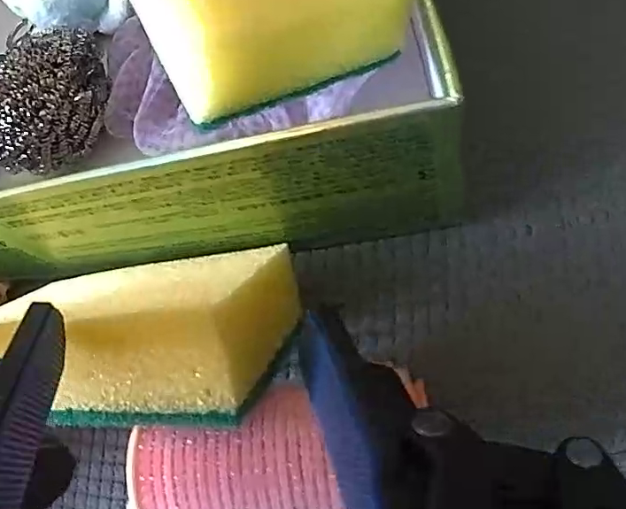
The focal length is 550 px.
From where the picture was taken, the spot at (377, 493) is about 3.0 inches away.
The camera is separated from the green box seen at (181, 212) by 5.7 inches.
The picture puts the grey sofa seat seen at (623, 221) at a depth of 6.1 inches.
From where the picture was taken, the spot at (100, 191) is about 5.0 inches away.
The distance between the camera and the loose yellow sponge seen at (145, 336) comes out to 4.6 inches.
In camera coordinates, the spot at (413, 212) has a depth of 6.2 inches.
In camera coordinates, the steel scourer seen at (39, 111) has a depth of 6.8 inches.
